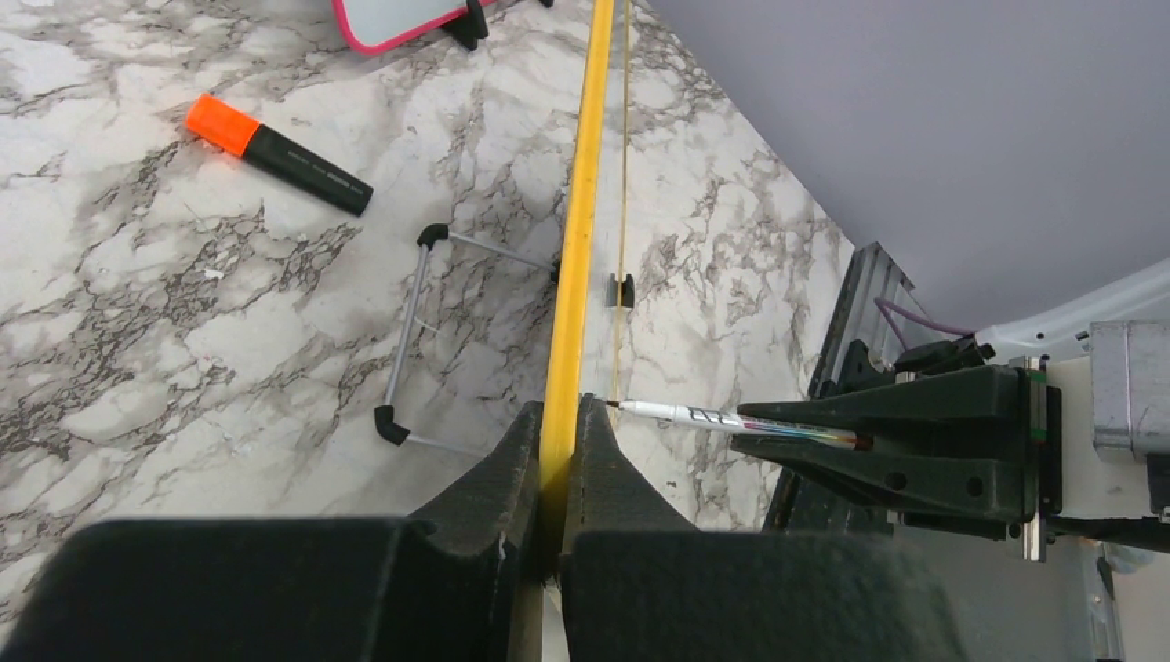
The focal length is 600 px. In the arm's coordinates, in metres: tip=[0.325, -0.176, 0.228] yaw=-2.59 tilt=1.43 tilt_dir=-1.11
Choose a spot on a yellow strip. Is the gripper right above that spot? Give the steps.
Yellow strip: pixel (562, 392)
Where the gripper would land: (350, 554)
Offset right in the image ≈ -0.017 m (measured in the arm's xy plane; from this camera angle, the point appears right of the landing spot)
Offset up in the image ≈ -0.010 m (measured in the arm's xy plane; from this camera angle, the point appears above the landing spot)
Image right, in the arm's axes = (cos(yaw), sin(yaw)) = (cos(-2.59), sin(-2.59)) = (-0.852, -0.524)
Image up, in the arm's axes = (-sin(yaw), cos(yaw)) = (0.524, -0.852)
Move = offset right × image right + offset up × image up = -0.017 × (-0.852, -0.524) + (-0.010) × (0.524, -0.852) = (0.009, 0.017) m
Goal = tip + move = (0.325, -0.176) + (0.009, 0.017) = (0.334, -0.159) m
Length of the move = √(0.009² + 0.017²) = 0.019 m
Lined up (within 0.02 m)? 0.019 < 0.02, so yes
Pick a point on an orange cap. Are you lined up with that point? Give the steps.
Orange cap: pixel (217, 120)
Where the gripper would land: (350, 554)
Offset right in the image ≈ -0.124 m
Offset up in the image ≈ 0.220 m
Image right, in the arm's axes = (cos(yaw), sin(yaw)) = (cos(-2.59), sin(-2.59)) = (-0.852, -0.524)
Image up, in the arm's axes = (-sin(yaw), cos(yaw)) = (0.524, -0.852)
Move = offset right × image right + offset up × image up = -0.124 × (-0.852, -0.524) + 0.220 × (0.524, -0.852) = (0.221, -0.122) m
Goal = tip + move = (0.325, -0.176) + (0.221, -0.122) = (0.546, -0.298) m
Length of the move = √(0.221² + (-0.122)²) = 0.252 m
Lined up (within 0.02 m)? 0.252 ≥ 0.02, so no
